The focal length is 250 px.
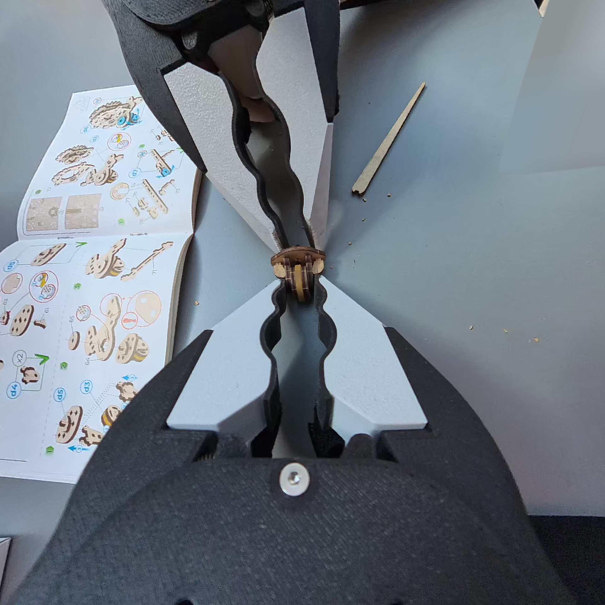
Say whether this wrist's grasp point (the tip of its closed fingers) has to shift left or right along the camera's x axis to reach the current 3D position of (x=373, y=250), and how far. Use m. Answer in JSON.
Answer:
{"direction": "right", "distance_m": 0.045}

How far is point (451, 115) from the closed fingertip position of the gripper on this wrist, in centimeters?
16.0

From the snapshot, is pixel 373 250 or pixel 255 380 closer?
pixel 255 380

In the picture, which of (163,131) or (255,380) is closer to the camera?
(255,380)

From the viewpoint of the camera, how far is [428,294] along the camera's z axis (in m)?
0.15

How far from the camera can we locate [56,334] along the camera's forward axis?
6.23 inches

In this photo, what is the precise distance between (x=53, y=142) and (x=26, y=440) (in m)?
0.24

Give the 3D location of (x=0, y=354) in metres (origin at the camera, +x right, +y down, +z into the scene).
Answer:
(-0.190, 0.033, 0.160)

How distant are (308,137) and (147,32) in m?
0.08

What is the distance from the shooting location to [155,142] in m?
0.20

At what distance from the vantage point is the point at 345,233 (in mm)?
164

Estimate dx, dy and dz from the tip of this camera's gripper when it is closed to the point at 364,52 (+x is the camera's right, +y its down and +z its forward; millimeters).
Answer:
(51, -188, 53)

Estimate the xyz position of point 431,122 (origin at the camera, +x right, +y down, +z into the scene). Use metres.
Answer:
(0.091, -0.127, 0.179)

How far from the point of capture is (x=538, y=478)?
116mm

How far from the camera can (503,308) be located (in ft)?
0.46

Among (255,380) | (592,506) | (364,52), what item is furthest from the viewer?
(364,52)

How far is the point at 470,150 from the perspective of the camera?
0.555 feet

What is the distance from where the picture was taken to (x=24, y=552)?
0.440 feet

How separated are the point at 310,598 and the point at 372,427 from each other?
3.3 cm

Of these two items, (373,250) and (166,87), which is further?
(373,250)

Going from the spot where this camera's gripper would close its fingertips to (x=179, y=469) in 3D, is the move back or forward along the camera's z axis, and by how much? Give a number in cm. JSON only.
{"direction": "back", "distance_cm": 10.1}

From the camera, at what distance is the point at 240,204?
0.439ft

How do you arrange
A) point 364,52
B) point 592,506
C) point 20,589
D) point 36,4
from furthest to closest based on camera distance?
point 36,4
point 364,52
point 592,506
point 20,589

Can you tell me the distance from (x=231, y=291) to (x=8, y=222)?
201 millimetres

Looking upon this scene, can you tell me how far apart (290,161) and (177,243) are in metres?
0.09

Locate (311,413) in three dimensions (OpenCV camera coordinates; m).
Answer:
(0.005, 0.060, 0.136)

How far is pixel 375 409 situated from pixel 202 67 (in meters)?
0.17
